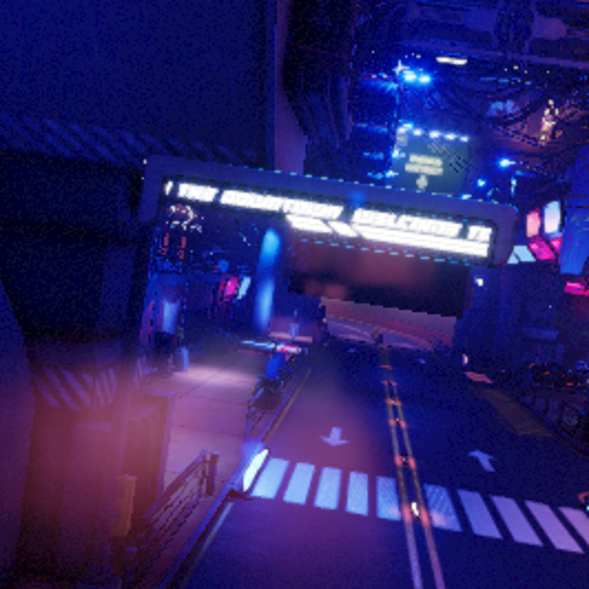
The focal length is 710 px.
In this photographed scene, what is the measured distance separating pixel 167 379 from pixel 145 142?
69.4ft

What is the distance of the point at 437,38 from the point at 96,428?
62.4 ft

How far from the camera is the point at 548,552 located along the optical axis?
17431 mm

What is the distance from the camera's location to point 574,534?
19081 millimetres

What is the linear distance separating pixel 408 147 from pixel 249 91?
164 feet

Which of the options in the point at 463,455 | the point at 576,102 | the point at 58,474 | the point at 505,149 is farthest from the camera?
the point at 505,149

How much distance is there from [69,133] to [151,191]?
8.89 ft

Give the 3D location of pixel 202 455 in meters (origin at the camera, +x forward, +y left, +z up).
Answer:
(16.60, 2.13, -3.78)

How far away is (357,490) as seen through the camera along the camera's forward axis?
20.3 metres

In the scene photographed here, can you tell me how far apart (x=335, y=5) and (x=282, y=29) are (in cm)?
110

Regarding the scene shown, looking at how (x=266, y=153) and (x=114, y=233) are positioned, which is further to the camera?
(x=114, y=233)

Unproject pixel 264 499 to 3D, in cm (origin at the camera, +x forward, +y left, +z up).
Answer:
(1841, 75, -536)

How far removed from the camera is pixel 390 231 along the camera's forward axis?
10.0 metres

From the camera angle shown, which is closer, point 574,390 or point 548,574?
point 548,574

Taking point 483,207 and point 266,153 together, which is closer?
point 483,207

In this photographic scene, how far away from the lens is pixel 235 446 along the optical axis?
73.6 feet

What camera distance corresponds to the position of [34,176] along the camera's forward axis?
41.6 feet

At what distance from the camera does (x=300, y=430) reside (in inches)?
1047

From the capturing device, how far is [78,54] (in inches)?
429

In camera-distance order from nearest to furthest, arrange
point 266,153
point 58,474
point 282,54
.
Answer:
point 282,54 → point 266,153 → point 58,474

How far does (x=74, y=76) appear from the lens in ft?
36.8

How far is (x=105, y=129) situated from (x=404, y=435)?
790 inches

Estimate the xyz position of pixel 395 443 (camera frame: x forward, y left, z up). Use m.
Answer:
(26.66, -3.86, -5.69)
